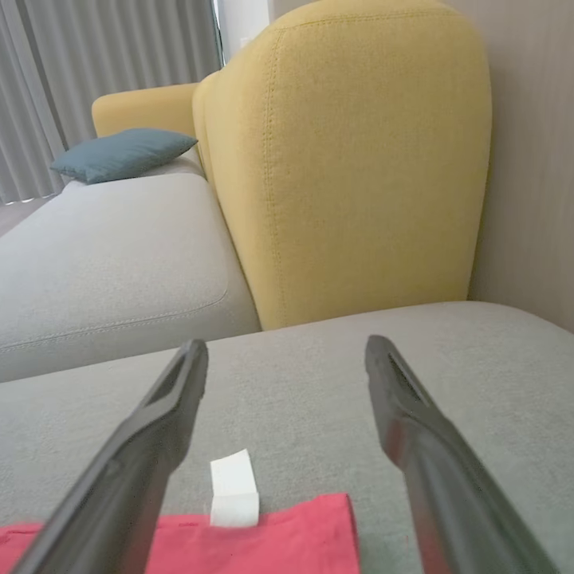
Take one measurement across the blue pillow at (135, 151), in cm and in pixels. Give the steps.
Physical size: about 52.9 cm
Edges: (61, 173), (189, 136)
Size in the image = sqrt((189 - 61)^2 + (173 - 136)^2) = 133 px
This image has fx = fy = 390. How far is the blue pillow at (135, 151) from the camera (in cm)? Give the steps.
Distance from the camera = focal length * physical size / size in the image = 390 * 52.9 / 133 = 155.1 cm
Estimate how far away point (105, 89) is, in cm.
310.3
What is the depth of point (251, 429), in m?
0.280
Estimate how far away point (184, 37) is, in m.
3.058
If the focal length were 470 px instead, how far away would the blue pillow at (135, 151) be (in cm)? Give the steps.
Distance from the camera = focal length * physical size / size in the image = 470 * 52.9 / 133 = 186.9 cm
